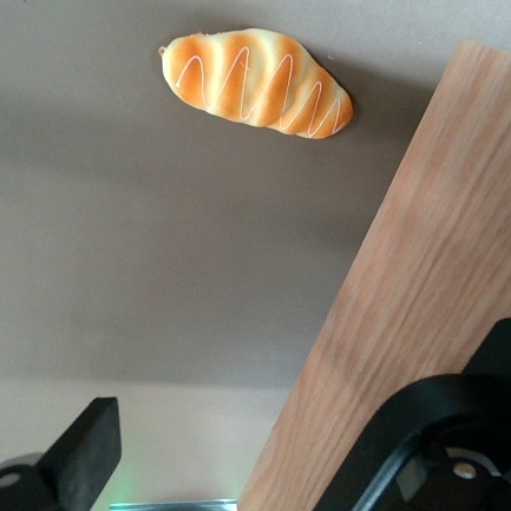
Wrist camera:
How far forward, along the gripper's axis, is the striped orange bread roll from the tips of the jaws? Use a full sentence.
Counting only the direction the gripper points, the striped orange bread roll is ahead of the jaw tips by 14.6 centimetres.
